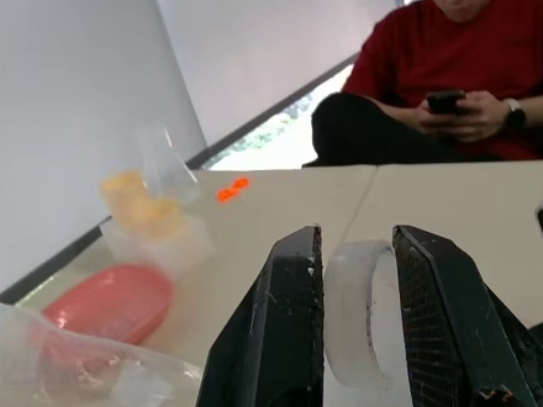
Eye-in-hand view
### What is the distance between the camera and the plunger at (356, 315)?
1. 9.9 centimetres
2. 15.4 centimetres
1.

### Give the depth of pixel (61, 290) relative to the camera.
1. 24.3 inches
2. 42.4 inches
1.

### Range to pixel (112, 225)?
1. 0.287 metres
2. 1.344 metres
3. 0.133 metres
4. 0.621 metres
4.

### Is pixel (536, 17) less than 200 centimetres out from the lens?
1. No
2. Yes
2.

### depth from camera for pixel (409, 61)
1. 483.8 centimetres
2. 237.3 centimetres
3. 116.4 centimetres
3.

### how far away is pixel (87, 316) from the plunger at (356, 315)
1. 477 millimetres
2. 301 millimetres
1.

